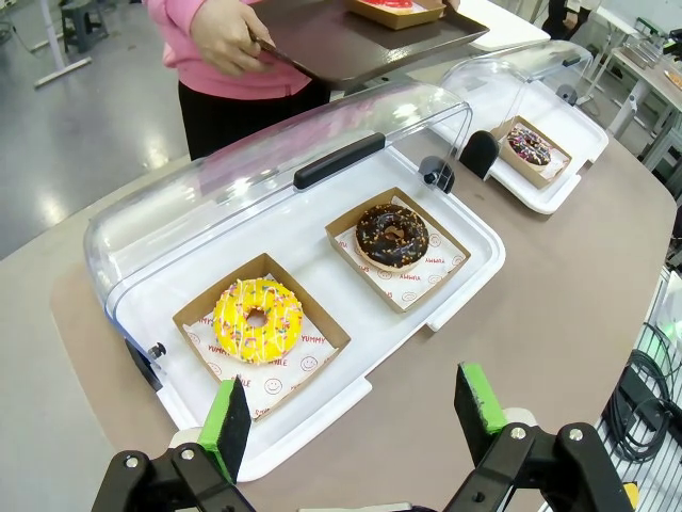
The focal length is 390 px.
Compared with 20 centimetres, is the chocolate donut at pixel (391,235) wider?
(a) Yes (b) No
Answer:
b
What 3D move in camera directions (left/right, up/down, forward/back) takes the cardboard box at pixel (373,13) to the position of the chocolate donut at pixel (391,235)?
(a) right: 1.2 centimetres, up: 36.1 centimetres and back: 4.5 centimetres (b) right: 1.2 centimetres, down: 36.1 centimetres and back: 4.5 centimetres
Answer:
b
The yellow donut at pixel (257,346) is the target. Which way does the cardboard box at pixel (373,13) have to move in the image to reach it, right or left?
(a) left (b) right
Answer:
a
